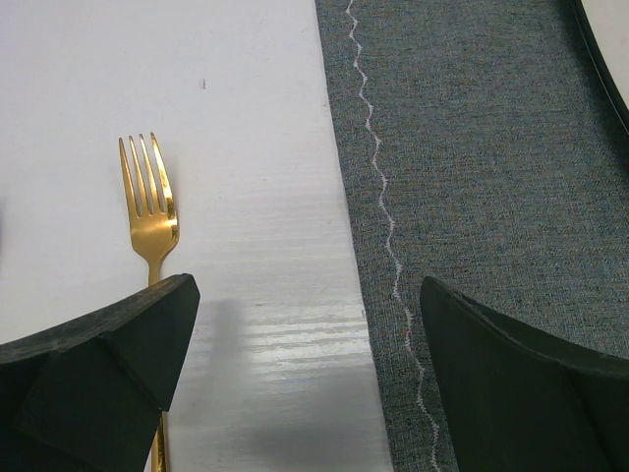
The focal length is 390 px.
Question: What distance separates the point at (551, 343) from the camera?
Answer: Estimated at 8.2 cm.

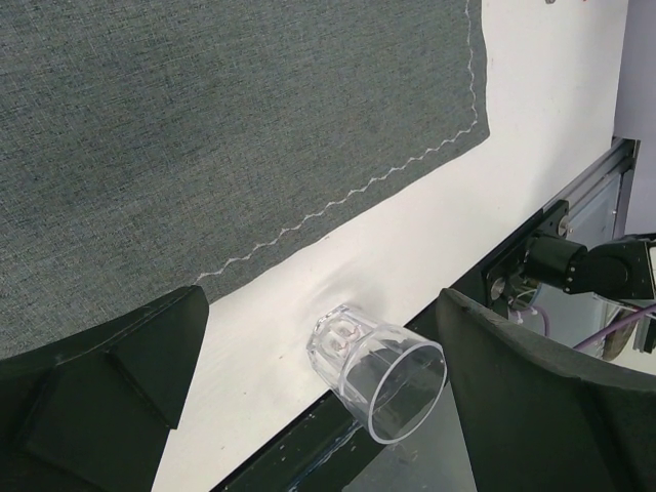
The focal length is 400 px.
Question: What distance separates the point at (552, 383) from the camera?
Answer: Estimated at 7.0 cm.

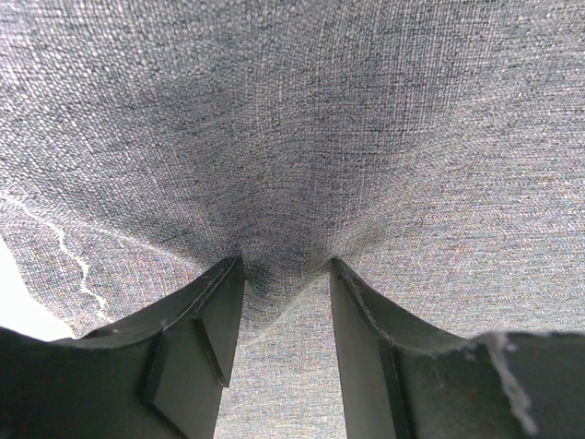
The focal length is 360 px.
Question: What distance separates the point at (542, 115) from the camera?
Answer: Estimated at 11.3 cm.

